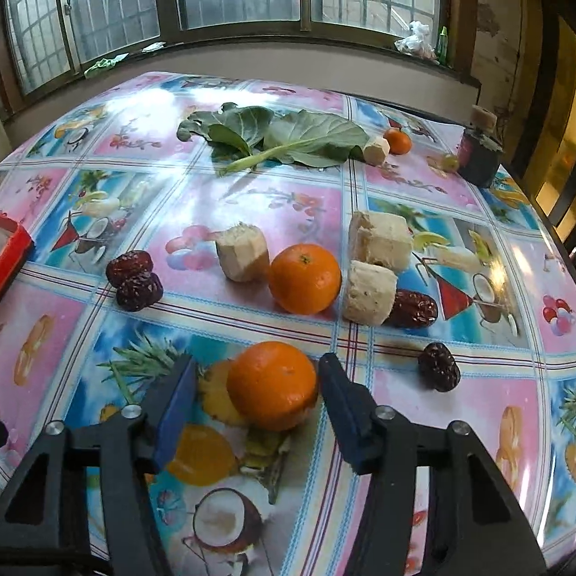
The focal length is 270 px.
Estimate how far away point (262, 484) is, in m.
0.093
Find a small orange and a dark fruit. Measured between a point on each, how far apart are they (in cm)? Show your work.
Small orange: at (305, 273), depth ≈ 11.8 cm
Dark fruit: at (440, 372), depth ≈ 10.1 cm
Offset across the image ≈ 7.8 cm
Depth offset = 11.8 - 10.1 = 1.7 cm
Straight-line distance = sqrt(offset across the image^2 + depth offset^2) = sqrt(7.8^2 + 1.7^2) = 8.0 cm
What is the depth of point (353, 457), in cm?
6.6
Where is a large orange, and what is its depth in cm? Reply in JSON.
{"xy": [270, 384], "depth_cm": 9.1}
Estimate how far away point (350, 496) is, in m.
0.085
